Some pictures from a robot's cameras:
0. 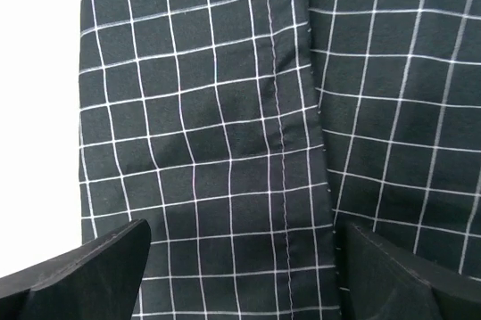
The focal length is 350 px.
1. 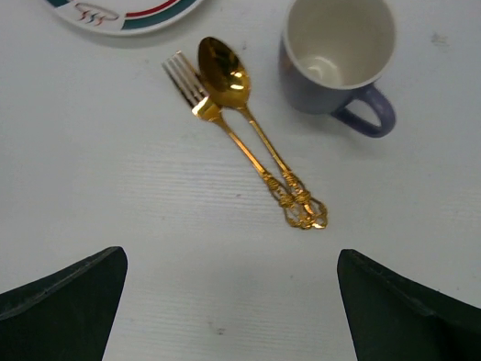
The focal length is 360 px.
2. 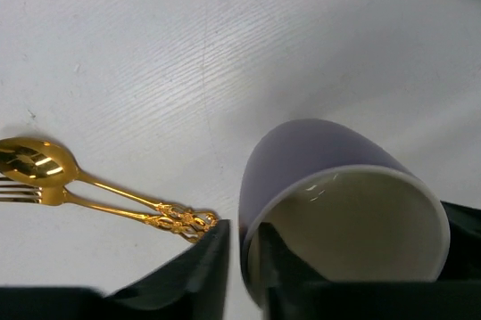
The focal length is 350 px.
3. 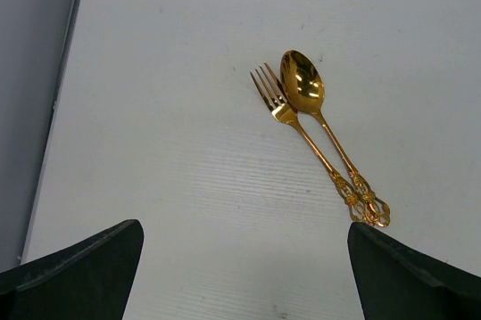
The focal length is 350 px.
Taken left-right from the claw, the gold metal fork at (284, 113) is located 34 millimeters right.
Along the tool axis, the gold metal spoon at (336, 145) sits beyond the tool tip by 185 millimeters.
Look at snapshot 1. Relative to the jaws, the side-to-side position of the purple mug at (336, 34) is 80 millimeters right.
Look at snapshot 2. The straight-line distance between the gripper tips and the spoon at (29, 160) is 230 millimeters.
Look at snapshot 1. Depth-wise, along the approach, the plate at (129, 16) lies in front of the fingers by 285 millimeters.
